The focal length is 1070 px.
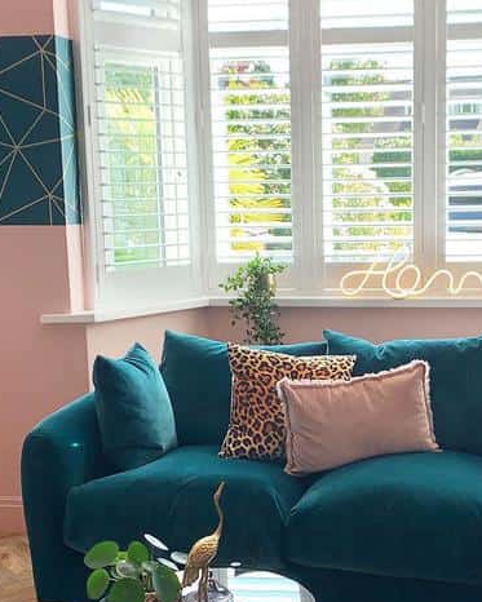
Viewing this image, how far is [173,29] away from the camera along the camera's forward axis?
477 centimetres

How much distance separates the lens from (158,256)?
4.77 m

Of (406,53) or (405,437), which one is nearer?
(405,437)

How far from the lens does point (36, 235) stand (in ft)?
14.6

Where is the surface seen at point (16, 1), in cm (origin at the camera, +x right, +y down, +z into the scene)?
(-89, -119, 440)

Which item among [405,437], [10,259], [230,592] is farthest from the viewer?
[10,259]

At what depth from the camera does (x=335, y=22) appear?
15.4ft

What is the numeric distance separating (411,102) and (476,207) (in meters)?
0.54

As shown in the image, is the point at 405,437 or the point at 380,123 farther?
the point at 380,123

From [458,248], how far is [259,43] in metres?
1.26

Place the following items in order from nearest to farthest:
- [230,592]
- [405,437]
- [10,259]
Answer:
[230,592] → [405,437] → [10,259]

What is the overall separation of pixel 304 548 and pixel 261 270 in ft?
5.72

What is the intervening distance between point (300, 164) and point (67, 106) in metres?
1.03

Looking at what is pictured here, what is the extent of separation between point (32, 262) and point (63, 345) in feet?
1.19

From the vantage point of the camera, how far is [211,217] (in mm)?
4903

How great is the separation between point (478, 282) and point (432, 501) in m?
1.81

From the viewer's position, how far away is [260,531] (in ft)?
10.4

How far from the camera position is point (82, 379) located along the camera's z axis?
4.48 metres

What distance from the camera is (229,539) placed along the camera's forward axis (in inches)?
126

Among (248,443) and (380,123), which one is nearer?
(248,443)

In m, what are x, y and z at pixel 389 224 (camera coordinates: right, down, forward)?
(0.66, -0.34, 4.70)

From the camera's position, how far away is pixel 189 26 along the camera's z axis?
4820 mm

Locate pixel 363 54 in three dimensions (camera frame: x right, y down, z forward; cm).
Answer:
(54, -107, 467)
